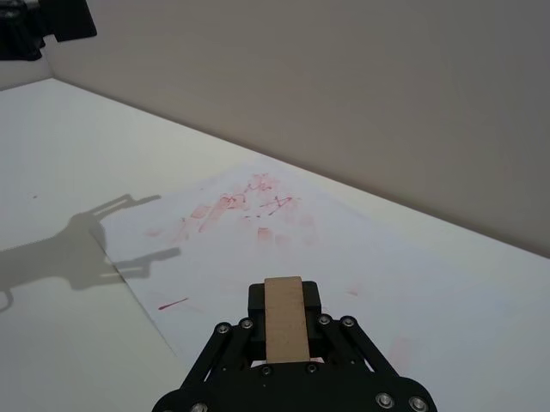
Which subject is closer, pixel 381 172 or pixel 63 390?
pixel 63 390

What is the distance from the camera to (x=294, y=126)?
1.259ft

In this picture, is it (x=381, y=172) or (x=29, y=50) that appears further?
(x=381, y=172)

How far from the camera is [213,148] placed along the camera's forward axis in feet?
1.43

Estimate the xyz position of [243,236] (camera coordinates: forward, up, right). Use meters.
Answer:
(0.311, -0.028, -0.028)

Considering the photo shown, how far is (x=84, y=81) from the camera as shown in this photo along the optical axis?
0.58 meters

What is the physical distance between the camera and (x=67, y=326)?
23.7 centimetres

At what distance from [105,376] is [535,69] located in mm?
353

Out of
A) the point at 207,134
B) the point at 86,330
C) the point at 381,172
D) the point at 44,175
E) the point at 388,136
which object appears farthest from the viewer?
the point at 207,134

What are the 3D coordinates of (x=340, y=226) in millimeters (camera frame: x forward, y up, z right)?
(327, -19, 64)

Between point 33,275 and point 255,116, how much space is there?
0.28 metres

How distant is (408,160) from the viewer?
1.075 feet

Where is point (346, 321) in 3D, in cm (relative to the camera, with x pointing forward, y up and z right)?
(14.1, -4.8, 3.0)

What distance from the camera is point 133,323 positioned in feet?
0.79

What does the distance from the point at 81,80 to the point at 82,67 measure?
0.03 meters

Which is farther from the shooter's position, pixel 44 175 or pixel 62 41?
pixel 44 175

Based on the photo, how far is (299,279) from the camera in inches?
6.27

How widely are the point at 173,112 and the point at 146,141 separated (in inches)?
2.83

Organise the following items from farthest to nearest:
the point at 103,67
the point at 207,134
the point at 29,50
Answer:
the point at 103,67 → the point at 207,134 → the point at 29,50

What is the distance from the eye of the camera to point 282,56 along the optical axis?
342 millimetres

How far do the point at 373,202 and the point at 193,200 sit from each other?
0.615ft

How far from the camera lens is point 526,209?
0.29 meters

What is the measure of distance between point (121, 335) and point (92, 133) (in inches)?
13.04
